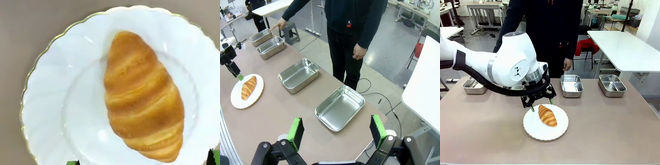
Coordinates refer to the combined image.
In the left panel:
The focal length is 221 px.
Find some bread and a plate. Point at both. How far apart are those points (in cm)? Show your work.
Bread: at (143, 97), depth ≈ 17.4 cm
Plate: at (53, 115), depth ≈ 20.1 cm
Difference in the image plane ≈ 8.4 cm
Depth difference = 20.1 - 17.4 = 2.7 cm
Distance = √(difference in the image plane² + depth difference²) = √(8.4² + 2.7²) = 8.8 cm
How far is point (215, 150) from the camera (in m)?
0.13
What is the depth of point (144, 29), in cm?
18.4
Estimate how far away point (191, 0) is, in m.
0.19
